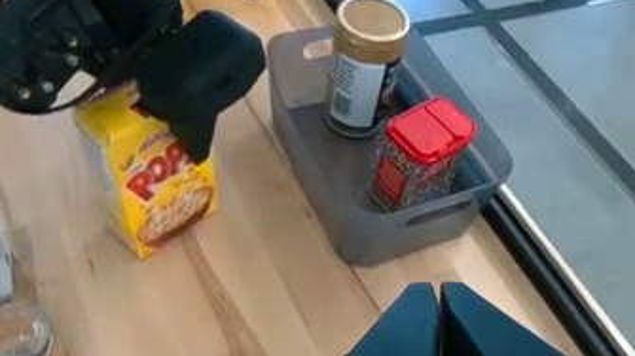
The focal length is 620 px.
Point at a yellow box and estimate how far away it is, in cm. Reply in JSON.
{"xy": [160, 188], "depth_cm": 40.8}
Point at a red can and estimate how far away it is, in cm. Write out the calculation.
Position in the image: (429, 131)
Edges: (382, 137), (456, 172)
Apparent size = √((456 − 382)² + (172 − 137)²) = 82 px
Physical size ≈ 6.3 cm
Distance = focal length × physical size / apparent size = 620 × 6.3 / 82 = 47.6 cm
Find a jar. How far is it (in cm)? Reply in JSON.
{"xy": [18, 347], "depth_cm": 34.4}
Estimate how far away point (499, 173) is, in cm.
47.6
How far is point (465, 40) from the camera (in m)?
2.136
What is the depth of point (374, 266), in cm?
48.7
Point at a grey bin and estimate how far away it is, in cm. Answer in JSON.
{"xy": [376, 233], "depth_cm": 44.4}
